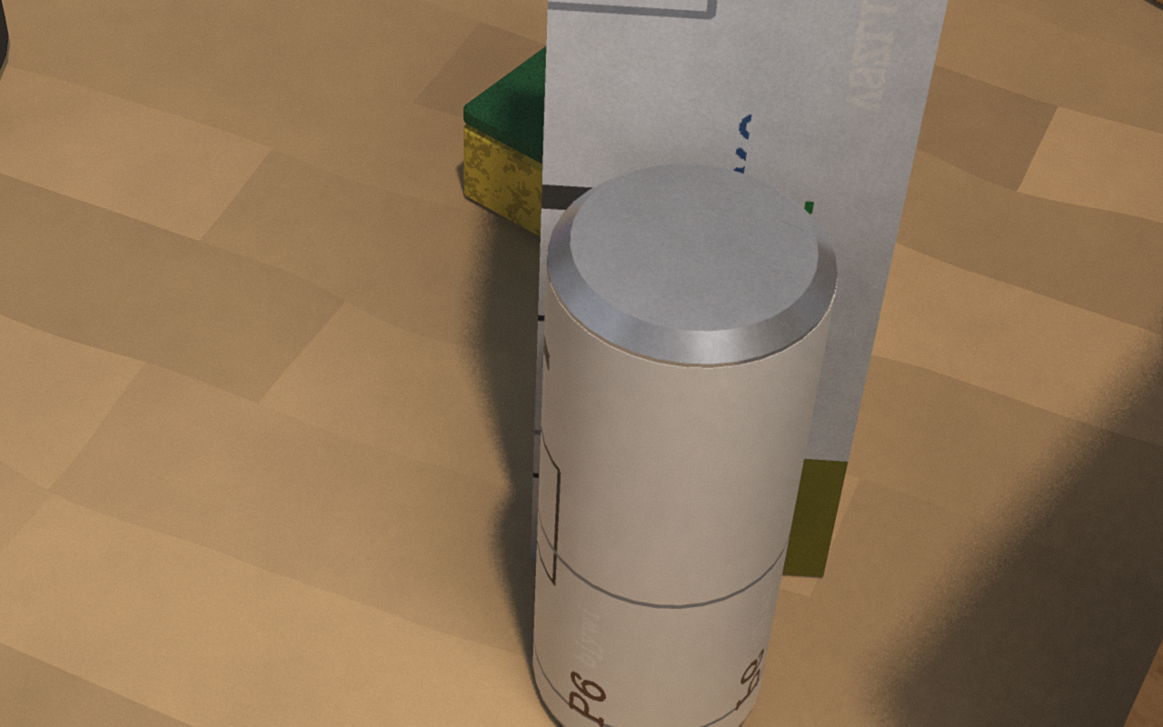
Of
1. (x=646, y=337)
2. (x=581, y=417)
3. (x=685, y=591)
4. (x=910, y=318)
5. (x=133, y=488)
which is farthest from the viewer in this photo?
(x=910, y=318)

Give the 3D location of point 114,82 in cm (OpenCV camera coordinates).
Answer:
(-14.6, -8.8, 57.6)

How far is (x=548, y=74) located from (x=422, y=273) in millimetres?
181

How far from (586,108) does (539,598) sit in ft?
0.36

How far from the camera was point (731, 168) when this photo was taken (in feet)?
1.18

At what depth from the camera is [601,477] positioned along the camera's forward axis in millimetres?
347

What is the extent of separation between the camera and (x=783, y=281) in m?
0.33

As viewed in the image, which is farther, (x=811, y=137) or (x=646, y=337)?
(x=811, y=137)

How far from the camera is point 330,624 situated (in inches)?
17.16

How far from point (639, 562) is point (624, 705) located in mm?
49

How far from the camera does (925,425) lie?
488 millimetres

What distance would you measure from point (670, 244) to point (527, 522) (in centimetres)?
14.3

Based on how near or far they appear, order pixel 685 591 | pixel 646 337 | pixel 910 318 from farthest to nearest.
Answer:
pixel 910 318, pixel 685 591, pixel 646 337

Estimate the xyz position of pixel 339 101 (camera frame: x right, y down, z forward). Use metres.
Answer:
(-0.075, -0.081, 0.574)

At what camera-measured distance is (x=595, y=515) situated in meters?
0.36

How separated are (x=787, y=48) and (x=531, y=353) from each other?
0.584ft

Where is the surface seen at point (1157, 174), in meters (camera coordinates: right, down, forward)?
(0.176, -0.058, 0.565)

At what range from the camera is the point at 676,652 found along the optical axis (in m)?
0.38

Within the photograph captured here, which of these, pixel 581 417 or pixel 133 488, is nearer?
pixel 581 417

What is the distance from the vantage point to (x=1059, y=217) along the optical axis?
21.62 inches

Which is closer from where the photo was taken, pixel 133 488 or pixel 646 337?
pixel 646 337

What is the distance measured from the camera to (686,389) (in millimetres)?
323
